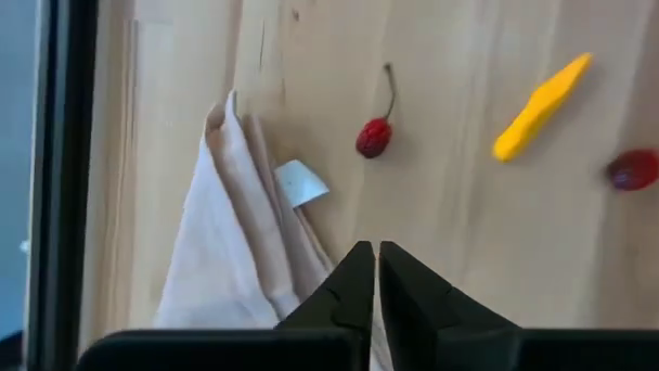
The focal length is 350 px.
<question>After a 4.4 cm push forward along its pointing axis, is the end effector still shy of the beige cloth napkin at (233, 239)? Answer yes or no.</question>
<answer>Yes</answer>
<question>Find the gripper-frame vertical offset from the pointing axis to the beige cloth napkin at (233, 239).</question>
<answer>Down: 4.1 cm</answer>
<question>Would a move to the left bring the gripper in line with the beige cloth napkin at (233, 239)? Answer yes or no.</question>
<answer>Yes</answer>
